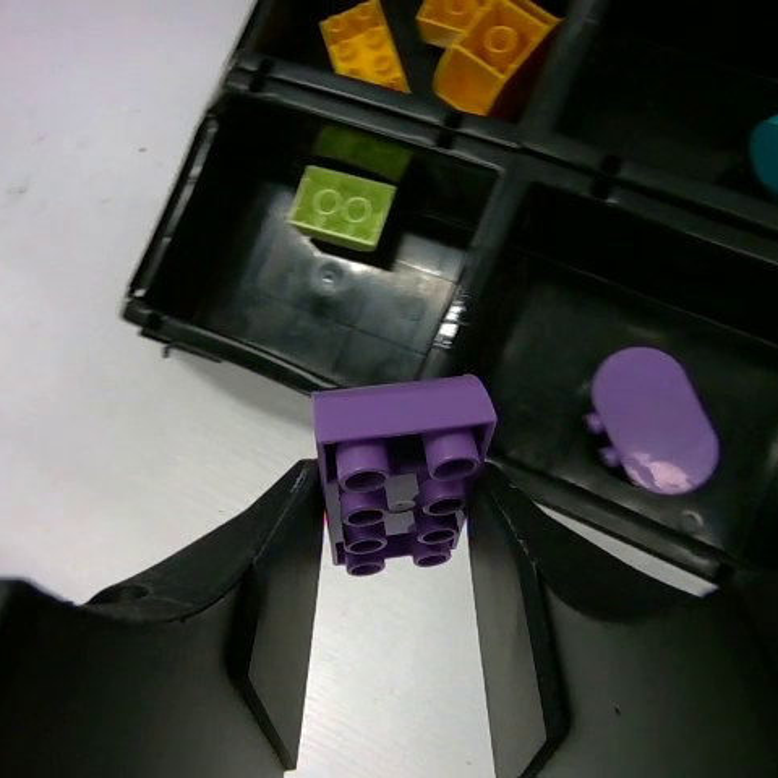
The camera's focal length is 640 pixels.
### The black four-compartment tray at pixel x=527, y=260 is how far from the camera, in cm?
approximately 31.6 cm

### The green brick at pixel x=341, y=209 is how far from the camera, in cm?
approximately 32.0 cm

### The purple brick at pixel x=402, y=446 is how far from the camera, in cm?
approximately 12.3 cm

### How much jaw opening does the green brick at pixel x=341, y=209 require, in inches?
approximately 1.9 in

